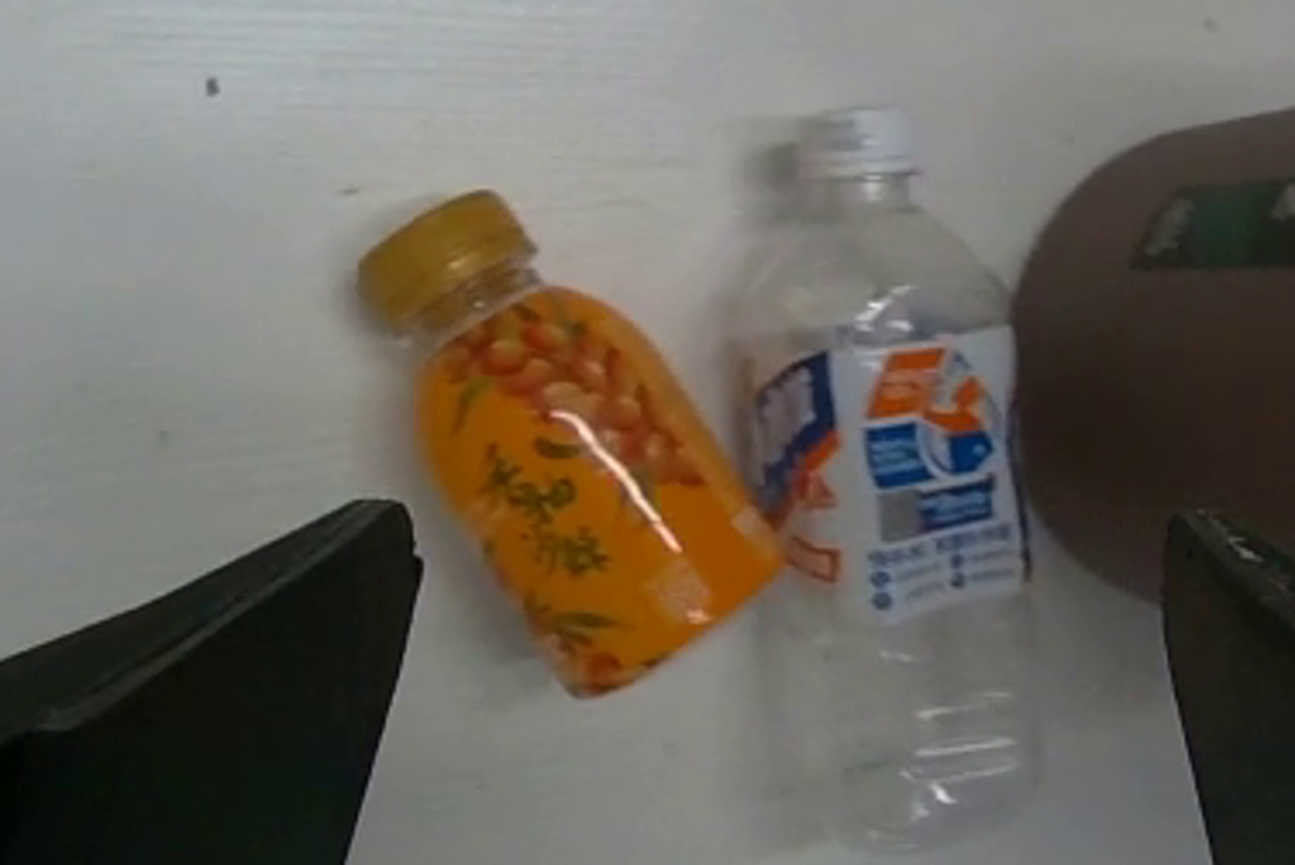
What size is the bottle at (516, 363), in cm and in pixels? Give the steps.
Real size ≈ 11.4 cm
Endpoints: (423, 214), (687, 638)
Apparent size = √((687 − 423)² + (638 − 214)²) = 499 px
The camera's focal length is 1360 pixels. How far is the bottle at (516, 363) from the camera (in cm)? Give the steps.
Depth = focal length × real size / apparent size = 1360 × 11.4 / 499 = 31.1 cm
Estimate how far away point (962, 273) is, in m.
0.35
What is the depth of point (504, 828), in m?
0.37
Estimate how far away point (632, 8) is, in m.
0.36
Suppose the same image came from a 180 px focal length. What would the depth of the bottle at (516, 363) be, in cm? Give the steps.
Depth = focal length × real size / apparent size = 180 × 11.4 / 499 = 4.1 cm
